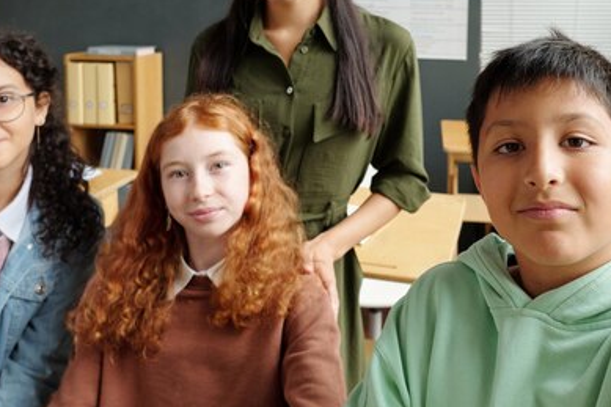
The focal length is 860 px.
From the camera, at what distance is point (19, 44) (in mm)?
1561

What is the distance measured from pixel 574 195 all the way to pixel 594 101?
112mm

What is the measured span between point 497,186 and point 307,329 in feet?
1.52

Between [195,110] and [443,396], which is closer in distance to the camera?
[443,396]

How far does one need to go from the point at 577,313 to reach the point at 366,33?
0.88 meters

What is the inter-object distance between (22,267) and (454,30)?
3.57 meters

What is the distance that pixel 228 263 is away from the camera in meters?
1.29

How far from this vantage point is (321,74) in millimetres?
1600

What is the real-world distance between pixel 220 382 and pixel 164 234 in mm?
265

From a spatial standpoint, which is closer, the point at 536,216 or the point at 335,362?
the point at 536,216

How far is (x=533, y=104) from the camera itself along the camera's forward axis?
3.03 ft

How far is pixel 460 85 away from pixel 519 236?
153 inches

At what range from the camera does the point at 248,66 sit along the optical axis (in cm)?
163

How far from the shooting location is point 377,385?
953 mm

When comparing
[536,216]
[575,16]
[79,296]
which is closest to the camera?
[536,216]

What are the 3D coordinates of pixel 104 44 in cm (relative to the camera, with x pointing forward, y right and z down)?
(498, -117, -92)

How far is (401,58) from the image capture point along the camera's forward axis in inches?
66.1

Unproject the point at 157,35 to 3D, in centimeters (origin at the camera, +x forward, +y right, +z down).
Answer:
(490, -85, -96)

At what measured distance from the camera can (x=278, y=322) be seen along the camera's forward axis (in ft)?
4.20

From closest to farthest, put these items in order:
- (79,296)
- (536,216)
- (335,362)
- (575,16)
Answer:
1. (536,216)
2. (335,362)
3. (79,296)
4. (575,16)

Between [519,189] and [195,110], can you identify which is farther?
[195,110]

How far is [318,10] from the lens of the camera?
1.62m

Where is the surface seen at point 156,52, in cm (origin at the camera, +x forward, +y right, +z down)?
(489, -85, -86)
